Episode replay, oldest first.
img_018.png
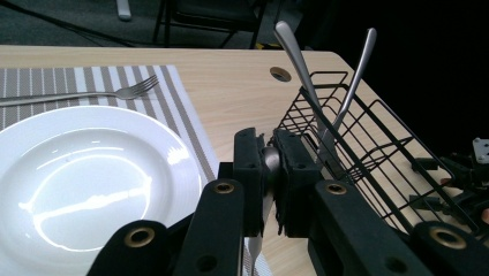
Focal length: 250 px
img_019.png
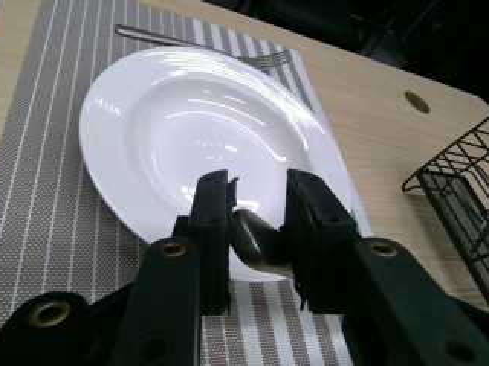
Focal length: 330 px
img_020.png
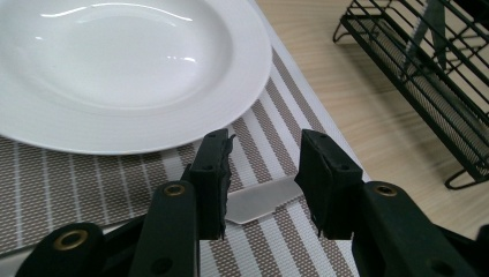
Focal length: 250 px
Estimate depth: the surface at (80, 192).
5.5 inches.
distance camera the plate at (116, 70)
7.2 inches.
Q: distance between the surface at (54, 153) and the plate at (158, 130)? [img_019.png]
3.0 inches.
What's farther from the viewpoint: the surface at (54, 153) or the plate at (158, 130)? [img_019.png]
The plate at (158, 130).
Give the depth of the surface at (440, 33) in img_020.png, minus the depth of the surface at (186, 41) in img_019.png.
-4.7 inches.
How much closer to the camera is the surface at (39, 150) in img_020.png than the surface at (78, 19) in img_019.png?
6.3 inches.
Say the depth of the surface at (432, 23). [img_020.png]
9.1 inches.
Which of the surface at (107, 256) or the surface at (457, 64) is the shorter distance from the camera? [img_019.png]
The surface at (107, 256).
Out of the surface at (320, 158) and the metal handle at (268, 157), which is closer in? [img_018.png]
The metal handle at (268, 157).
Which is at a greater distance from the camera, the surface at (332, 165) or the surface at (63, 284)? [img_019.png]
The surface at (332, 165).
